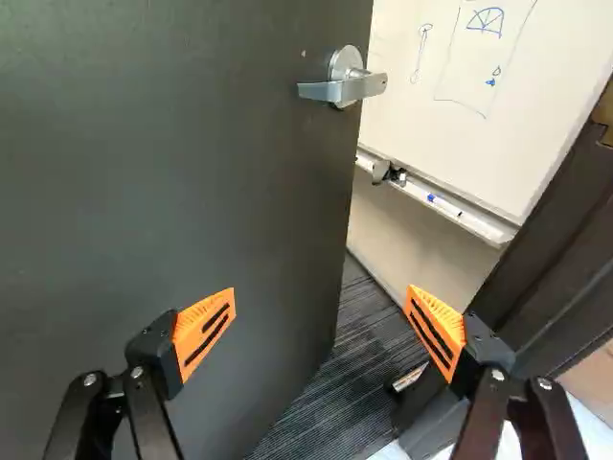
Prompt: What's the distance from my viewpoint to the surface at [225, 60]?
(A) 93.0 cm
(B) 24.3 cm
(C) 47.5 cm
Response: B

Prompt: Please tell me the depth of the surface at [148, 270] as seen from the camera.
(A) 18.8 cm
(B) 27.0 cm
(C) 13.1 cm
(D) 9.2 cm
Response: B

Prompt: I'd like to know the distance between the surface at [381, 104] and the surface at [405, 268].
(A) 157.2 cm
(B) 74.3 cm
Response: B

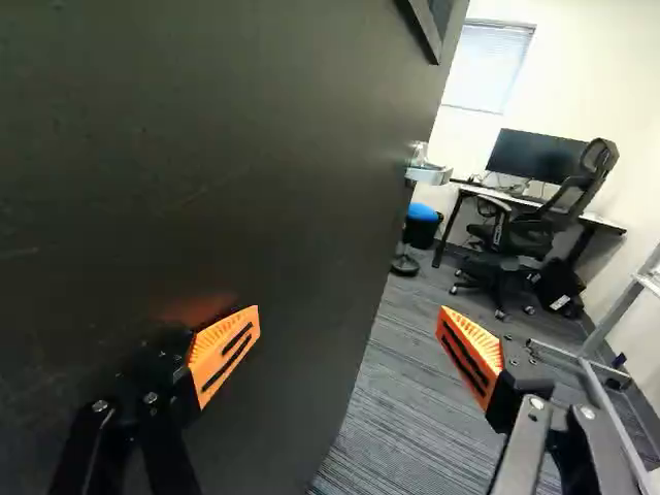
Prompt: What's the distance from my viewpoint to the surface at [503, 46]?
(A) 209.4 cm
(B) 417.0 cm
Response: A

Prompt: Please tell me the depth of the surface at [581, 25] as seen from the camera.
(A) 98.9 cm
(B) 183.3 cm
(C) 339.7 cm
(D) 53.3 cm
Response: B

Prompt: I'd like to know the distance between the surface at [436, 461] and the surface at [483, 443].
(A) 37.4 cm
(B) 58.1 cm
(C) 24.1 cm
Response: C

